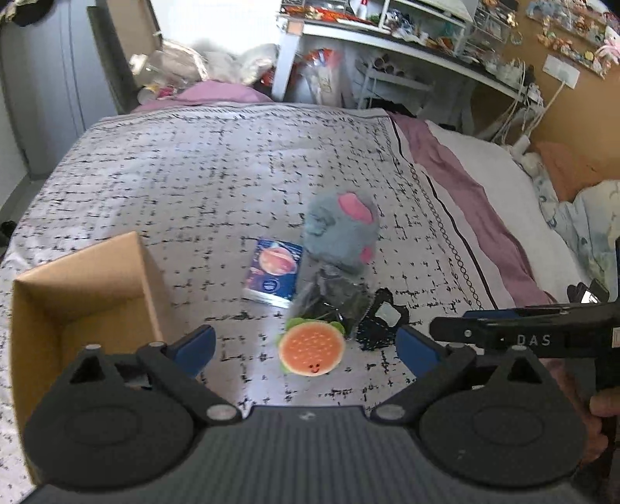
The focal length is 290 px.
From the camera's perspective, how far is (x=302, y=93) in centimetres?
99.6

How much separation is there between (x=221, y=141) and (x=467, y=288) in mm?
490

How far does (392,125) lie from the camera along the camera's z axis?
2.054 feet

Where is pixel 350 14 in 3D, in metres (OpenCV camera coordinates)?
(0.150, -0.838, 0.716)

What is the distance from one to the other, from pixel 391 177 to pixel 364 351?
1.100 feet

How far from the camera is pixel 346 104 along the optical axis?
96.1 cm

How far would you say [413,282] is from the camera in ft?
1.142

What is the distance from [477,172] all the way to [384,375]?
57.5cm

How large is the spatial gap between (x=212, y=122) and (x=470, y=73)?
29.79 inches

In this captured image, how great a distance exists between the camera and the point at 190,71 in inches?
26.78

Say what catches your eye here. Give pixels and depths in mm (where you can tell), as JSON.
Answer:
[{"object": "orange burger plush", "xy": [310, 353], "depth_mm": 239}, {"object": "clear bag", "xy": [329, 298]}, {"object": "patterned bed cover", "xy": [193, 174], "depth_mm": 433}, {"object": "blue packet", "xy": [275, 269], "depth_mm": 302}, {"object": "cardboard box", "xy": [83, 287], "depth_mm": 225}, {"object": "cluttered desk", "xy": [407, 35], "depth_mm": 639}]

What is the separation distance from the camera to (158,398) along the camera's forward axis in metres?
0.059

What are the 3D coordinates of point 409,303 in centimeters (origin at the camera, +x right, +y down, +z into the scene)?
(12.2, 5.2, 32.7)

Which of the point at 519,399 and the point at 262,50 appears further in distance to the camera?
the point at 262,50

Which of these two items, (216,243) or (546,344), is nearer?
(546,344)

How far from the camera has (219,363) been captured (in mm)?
255

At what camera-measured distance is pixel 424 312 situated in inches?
12.60

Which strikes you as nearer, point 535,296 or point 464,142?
point 535,296
